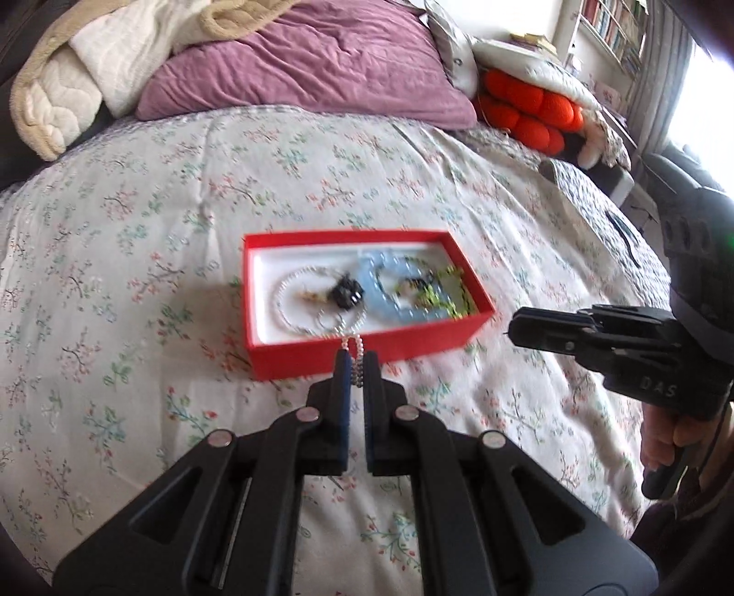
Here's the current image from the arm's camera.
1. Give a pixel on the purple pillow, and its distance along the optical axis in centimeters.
(298, 78), 45 centimeters
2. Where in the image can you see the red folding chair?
I don't see the red folding chair anywhere in the frame.
